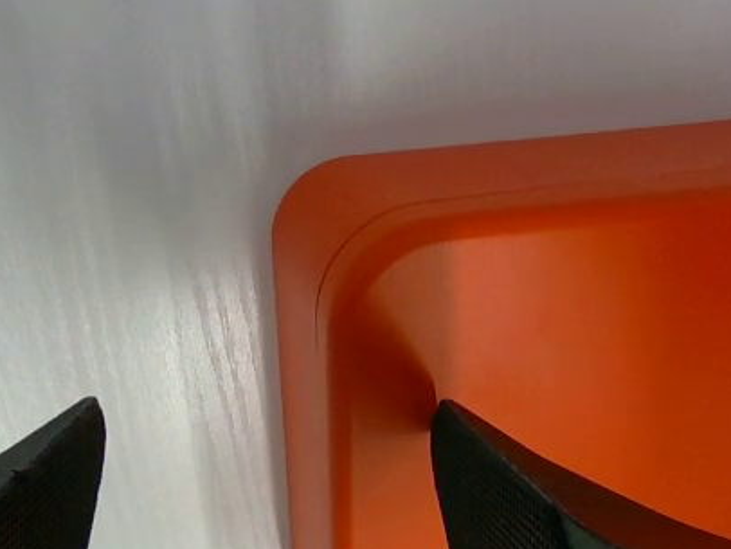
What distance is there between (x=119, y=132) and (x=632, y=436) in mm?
144

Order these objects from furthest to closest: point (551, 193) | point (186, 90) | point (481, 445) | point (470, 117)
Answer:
point (470, 117), point (186, 90), point (551, 193), point (481, 445)

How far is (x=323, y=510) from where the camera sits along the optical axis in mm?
163

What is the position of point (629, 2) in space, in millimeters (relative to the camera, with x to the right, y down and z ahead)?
(70, -73, 205)

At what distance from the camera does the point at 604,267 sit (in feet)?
0.499

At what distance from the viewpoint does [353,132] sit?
0.193 m

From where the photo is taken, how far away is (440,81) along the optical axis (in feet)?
0.642

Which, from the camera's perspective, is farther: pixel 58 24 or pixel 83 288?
pixel 83 288

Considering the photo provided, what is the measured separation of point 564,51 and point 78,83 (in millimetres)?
129

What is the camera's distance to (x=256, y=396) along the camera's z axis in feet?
0.690

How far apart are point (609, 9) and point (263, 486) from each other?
17.1cm

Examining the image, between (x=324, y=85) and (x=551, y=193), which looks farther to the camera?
(x=324, y=85)

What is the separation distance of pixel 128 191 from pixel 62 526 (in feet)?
0.308

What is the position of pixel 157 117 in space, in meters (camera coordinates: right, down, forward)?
(-0.052, -0.039, 0.176)

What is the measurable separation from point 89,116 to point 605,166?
0.409ft

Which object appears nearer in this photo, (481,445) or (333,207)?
(481,445)

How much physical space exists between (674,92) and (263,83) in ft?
0.395

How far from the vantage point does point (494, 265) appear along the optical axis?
143mm

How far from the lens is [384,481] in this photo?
15.2 cm

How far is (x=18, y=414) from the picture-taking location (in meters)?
0.189

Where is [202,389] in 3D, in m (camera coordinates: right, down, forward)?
(-0.048, 0.034, 0.204)

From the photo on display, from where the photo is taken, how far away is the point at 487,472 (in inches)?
4.46

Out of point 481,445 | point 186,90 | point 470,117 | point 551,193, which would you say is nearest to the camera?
point 481,445
